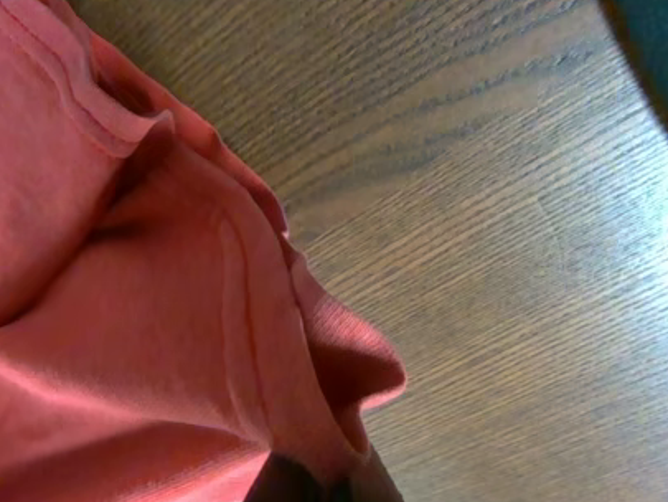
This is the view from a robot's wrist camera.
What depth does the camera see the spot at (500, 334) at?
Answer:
That's 19.0 cm.
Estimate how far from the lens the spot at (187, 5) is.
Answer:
Maybe 15.1 cm.
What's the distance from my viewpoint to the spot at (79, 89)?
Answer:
I'd estimate 14.5 cm.
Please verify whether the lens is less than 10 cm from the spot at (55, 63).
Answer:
no
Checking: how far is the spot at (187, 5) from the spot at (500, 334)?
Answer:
I get 14.7 cm.
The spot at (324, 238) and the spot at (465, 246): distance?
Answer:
Just about 4.7 cm.
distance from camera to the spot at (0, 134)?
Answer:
Looks like 15.3 cm.
